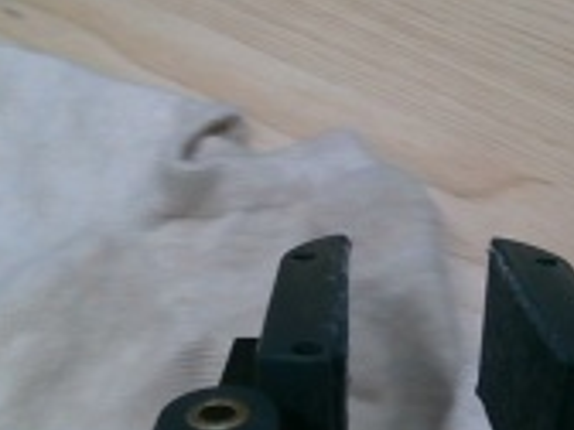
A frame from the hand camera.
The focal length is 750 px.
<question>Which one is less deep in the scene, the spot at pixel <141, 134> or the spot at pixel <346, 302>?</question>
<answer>spot at pixel <346, 302></answer>
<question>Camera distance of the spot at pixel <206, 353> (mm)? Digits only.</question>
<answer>116</answer>
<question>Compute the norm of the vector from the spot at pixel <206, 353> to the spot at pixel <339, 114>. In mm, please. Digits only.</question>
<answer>74</answer>
